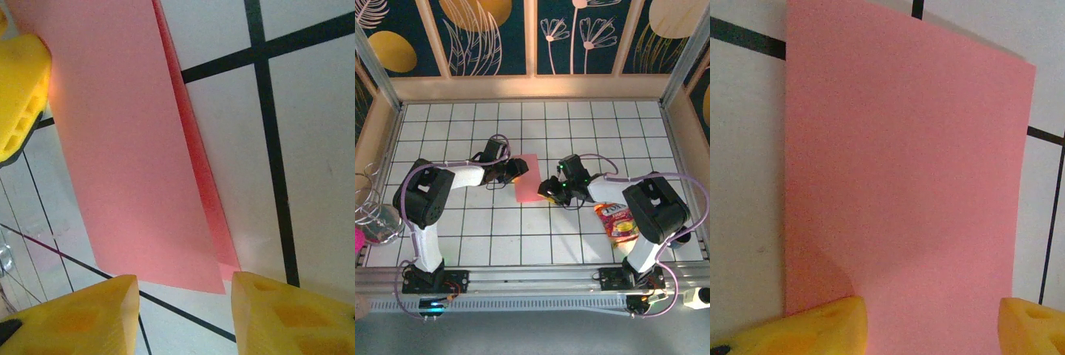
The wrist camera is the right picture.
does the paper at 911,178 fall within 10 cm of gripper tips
yes

